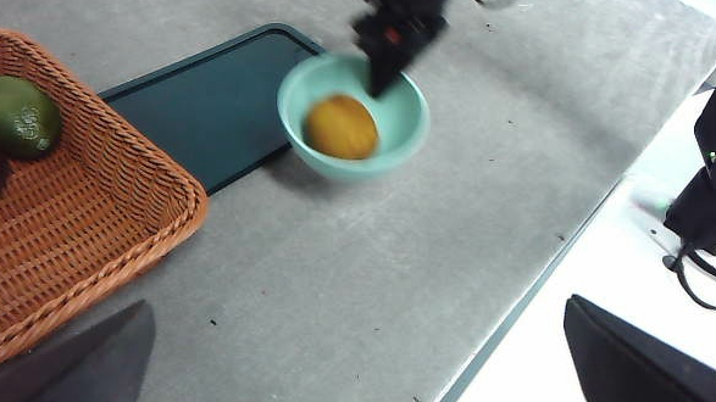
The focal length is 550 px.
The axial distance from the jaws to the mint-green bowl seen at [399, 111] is 395 millimetres.
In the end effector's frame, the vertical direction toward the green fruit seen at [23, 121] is down.
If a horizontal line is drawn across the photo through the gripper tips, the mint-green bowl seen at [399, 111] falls above it.
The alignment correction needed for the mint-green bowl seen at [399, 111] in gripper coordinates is 34 millimetres right and 49 millimetres down.
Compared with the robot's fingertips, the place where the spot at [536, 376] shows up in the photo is lower.
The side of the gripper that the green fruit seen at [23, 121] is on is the left.
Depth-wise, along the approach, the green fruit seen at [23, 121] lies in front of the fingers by 318 millimetres.
